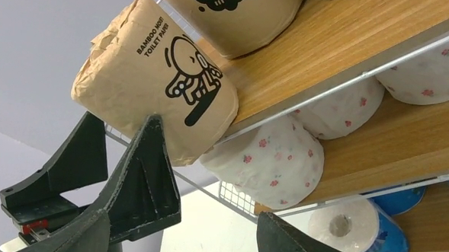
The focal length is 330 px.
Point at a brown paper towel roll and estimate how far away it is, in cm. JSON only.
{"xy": [147, 74], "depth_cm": 24.3}
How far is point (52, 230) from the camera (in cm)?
27.8
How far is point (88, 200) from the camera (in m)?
0.999
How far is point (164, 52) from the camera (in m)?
0.245
